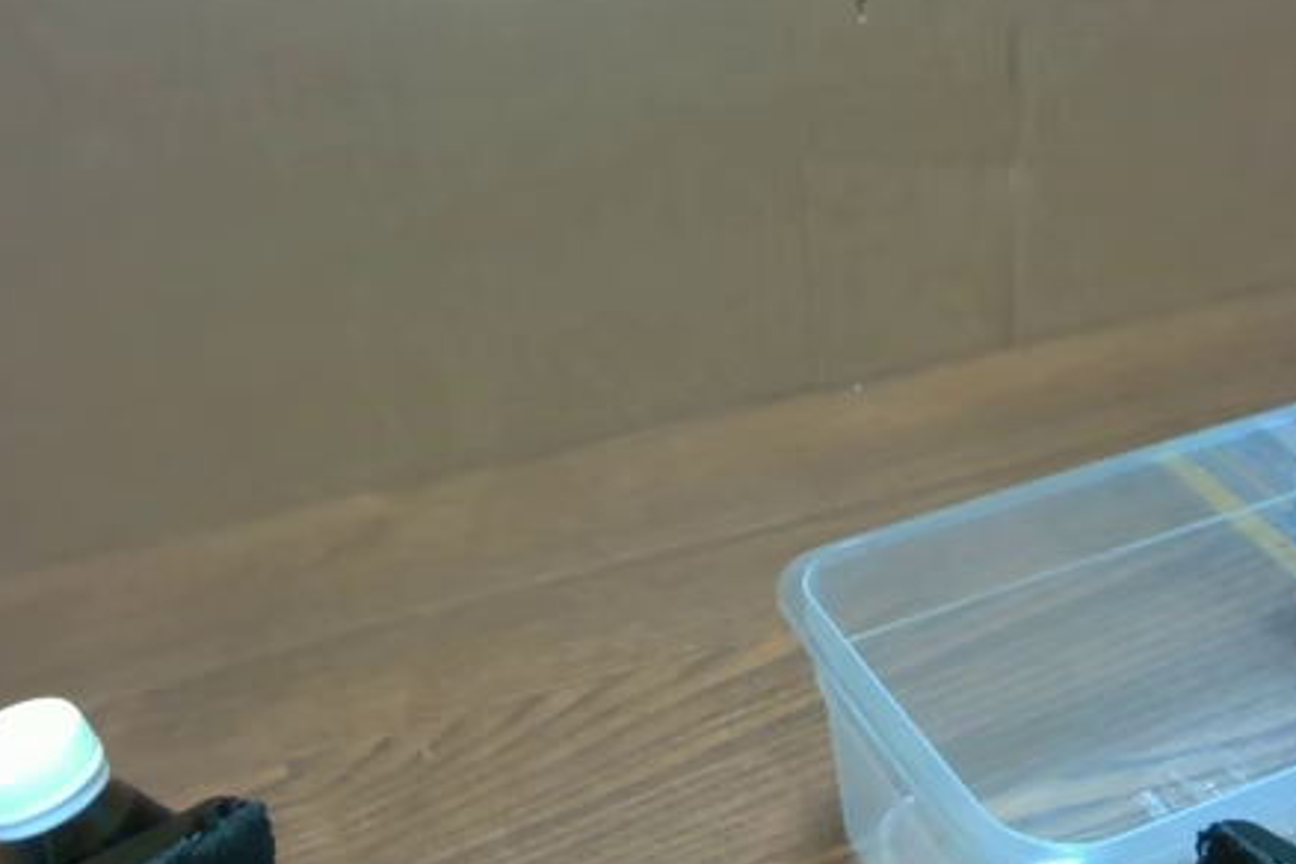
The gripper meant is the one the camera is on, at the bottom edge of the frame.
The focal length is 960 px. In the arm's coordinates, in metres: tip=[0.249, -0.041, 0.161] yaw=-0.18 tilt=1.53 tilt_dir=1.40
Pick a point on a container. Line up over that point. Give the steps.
Container: pixel (1084, 699)
Going straight down, the gripper lands: below the picture
Error right in the picture ~ 0.112 m
Error up in the picture ~ 0.207 m
Picture right, in the arm's axes = (cos(yaw), sin(yaw)) = (cos(-0.18), sin(-0.18)) = (0.984, -0.179)
Picture up, in the arm's axes = (-sin(yaw), cos(yaw)) = (0.179, 0.984)
Move = error right * picture right + error up * picture up = 0.112 * (0.984, -0.179) + 0.207 * (0.179, 0.984) = (0.147, 0.184) m
New position = tip + move = (0.249, -0.041) + (0.147, 0.184) = (0.396, 0.143) m
Distance to move = sqrt(0.147**2 + 0.184**2) = 0.236 m
Lined up to begin with (within 0.02 m)? 0.236 >= 0.02, so no
